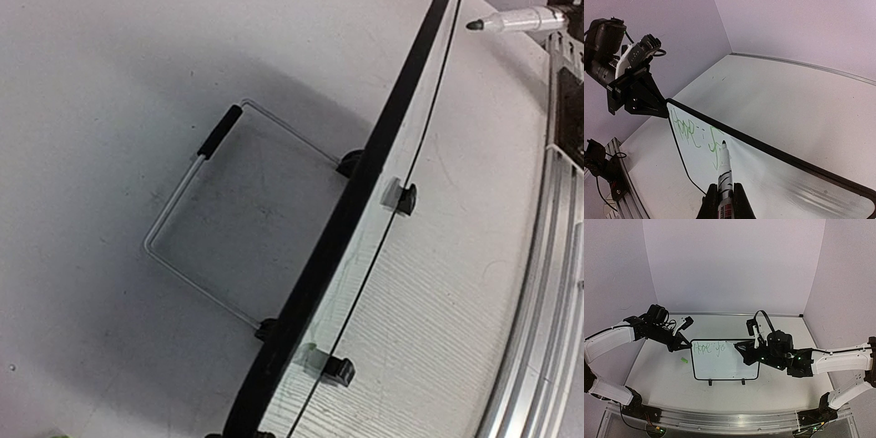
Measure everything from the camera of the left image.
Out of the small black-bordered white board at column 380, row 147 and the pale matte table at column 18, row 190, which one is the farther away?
The pale matte table.
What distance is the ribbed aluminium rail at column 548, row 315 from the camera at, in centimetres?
36.9 cm.
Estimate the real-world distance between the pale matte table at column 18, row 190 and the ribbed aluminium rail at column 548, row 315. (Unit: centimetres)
48.8 cm.
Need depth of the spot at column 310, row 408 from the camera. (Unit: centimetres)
27.7 cm.
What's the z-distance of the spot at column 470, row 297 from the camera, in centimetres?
35.6 cm.
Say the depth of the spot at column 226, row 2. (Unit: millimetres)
411 mm.
